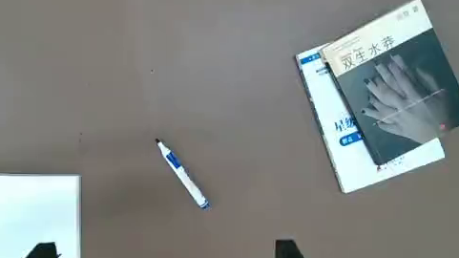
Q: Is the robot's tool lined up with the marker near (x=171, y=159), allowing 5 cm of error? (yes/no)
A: No.
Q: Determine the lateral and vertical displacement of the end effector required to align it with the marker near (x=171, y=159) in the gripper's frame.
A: It's 2.3 cm to the left and 6.8 cm down in the gripper's frame.
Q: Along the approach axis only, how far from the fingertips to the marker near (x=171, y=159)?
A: The marker near (x=171, y=159): 42.9 cm.
